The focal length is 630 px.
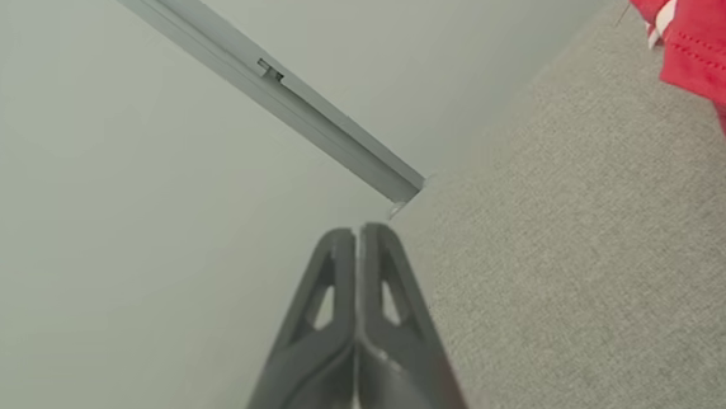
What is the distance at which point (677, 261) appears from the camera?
0.821ft

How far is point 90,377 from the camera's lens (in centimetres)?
100.0

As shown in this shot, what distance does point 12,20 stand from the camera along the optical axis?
2.404 feet

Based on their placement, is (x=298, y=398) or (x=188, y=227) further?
(x=188, y=227)

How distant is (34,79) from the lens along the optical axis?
30.22 inches

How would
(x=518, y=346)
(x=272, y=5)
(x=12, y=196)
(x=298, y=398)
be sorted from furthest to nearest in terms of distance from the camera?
1. (x=12, y=196)
2. (x=272, y=5)
3. (x=518, y=346)
4. (x=298, y=398)

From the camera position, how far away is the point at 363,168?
0.833 m

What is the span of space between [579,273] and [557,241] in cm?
2.8

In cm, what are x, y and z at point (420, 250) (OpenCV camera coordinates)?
(3.8, 3.1, 42.9)

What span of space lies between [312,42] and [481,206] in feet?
1.363

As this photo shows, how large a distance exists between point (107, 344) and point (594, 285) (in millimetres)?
874

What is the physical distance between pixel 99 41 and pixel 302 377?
30.47 inches

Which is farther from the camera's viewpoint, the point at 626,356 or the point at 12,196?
the point at 12,196

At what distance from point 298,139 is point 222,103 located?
4.20 inches

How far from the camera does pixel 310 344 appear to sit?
8.1 cm

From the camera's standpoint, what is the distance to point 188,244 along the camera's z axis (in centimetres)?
88.5

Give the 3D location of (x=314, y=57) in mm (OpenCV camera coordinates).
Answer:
(-61, -177, 748)

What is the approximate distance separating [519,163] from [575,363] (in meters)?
0.160

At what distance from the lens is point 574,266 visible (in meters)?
0.295

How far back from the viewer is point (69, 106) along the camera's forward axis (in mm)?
785

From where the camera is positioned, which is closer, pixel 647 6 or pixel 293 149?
pixel 647 6

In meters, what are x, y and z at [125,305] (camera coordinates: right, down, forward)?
(-0.360, 0.151, 0.934)

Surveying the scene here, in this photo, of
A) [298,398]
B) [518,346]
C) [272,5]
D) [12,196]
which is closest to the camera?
[298,398]
